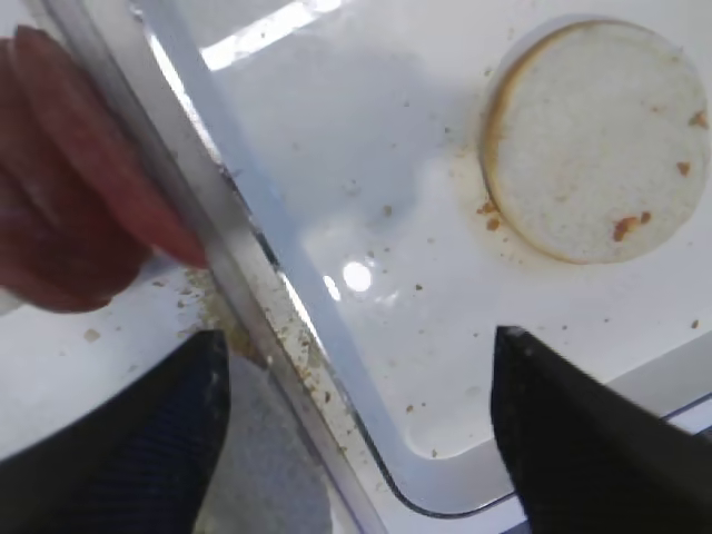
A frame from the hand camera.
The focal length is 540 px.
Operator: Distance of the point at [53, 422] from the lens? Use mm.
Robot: Somewhere near 220 mm.
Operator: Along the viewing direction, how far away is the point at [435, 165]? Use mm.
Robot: About 211 mm from the camera.
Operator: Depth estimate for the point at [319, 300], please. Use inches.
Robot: It's roughly 8.6 in from the lens.
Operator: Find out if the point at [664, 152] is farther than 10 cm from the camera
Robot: yep
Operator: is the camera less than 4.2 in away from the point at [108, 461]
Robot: yep
